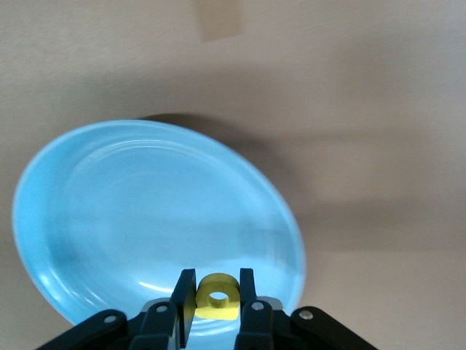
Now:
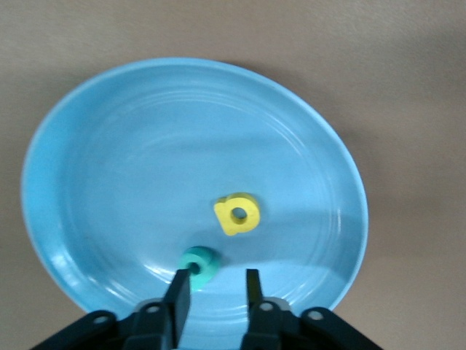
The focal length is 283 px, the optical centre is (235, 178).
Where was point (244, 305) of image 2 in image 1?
[209, 321]
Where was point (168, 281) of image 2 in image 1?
[142, 297]
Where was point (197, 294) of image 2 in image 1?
hidden
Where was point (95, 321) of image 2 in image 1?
on the gripper
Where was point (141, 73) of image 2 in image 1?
[105, 128]
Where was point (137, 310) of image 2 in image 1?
on the gripper
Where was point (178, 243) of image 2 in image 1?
[148, 265]
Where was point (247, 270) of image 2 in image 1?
on the gripper
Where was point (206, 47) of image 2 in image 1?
[162, 103]
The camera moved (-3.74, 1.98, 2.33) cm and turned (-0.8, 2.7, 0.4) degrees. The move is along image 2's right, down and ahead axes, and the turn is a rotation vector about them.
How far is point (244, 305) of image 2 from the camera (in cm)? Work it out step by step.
In image 1: (209, 321)
Lens distortion: small
Without the rotation = (209, 321) rotated by (0.8, -2.7, -0.4) degrees = (197, 317)
Parallax in x = 197 − 244 = -47 px
Pixels from centre = 197 − 235 = -38 px
Depth = (focal length × move right − pixels from centre × move ahead) / parallax = (283 × (-3.74) − (-38) × 2.33) / (-47) = (-1058.42 − (-88.54)) / (-47) = -969.88 / (-47) = 20.6 cm
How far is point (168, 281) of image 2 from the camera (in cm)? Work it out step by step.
In image 1: (142, 297)
Lens distortion: small
Without the rotation = (142, 297) rotated by (0.8, -2.7, -0.4) degrees = (128, 295)
Parallax in x = 128 − 168 = -40 px
Pixels from centre = 128 − 235 = -107 px
Depth = (focal length × move right − pixels from centre × move ahead) / parallax = (283 × (-3.74) − (-107) × 2.33) / (-40) = (-1058.42 − (-249.31)) / (-40) = -809.11 / (-40) = 20.2 cm
